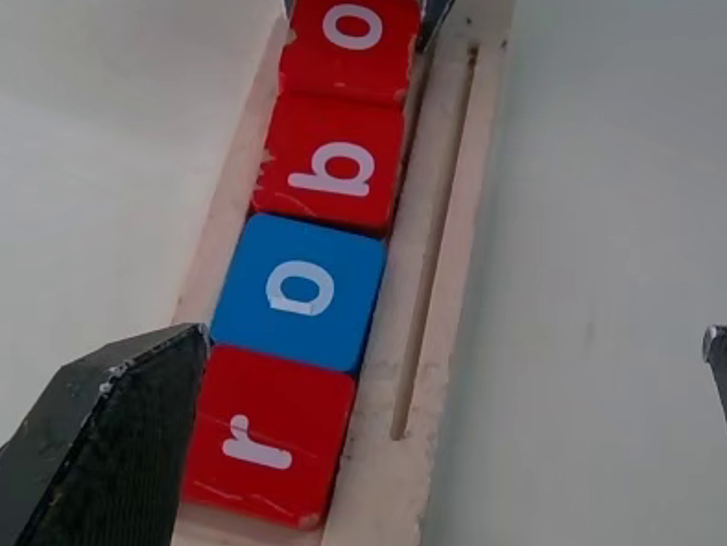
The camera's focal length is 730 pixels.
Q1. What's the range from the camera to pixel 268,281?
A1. 6.0 in

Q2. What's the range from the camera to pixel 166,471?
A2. 3.3 in

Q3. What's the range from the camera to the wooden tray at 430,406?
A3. 5.8 in

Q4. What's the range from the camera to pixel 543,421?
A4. 5.9 in

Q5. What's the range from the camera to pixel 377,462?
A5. 5.6 in

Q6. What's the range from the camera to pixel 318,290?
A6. 5.9 in

